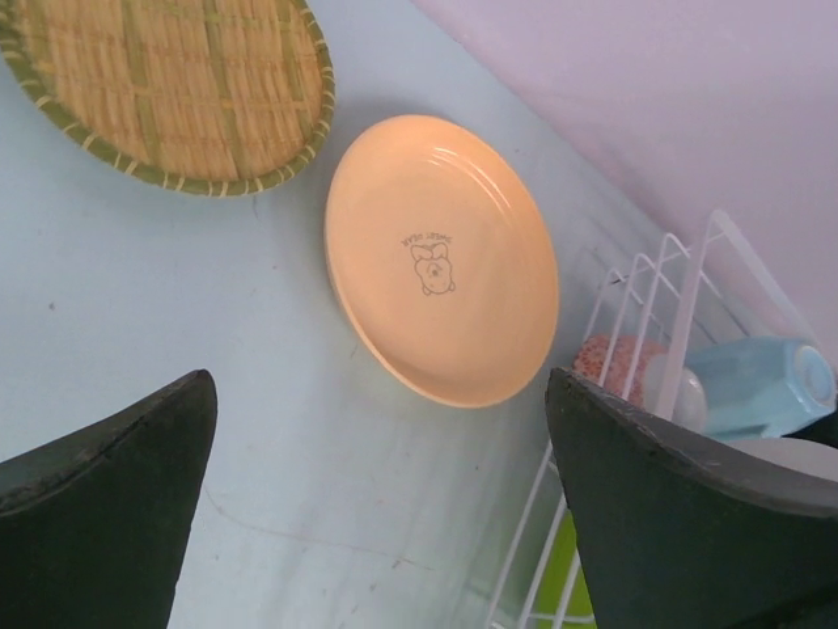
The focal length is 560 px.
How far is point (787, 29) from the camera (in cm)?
39.0
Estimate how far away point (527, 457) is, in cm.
40.8
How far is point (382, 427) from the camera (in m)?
0.34
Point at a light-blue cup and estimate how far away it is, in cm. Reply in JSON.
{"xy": [766, 374], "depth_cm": 40.2}
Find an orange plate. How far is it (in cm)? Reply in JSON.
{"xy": [439, 248], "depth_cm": 39.8}
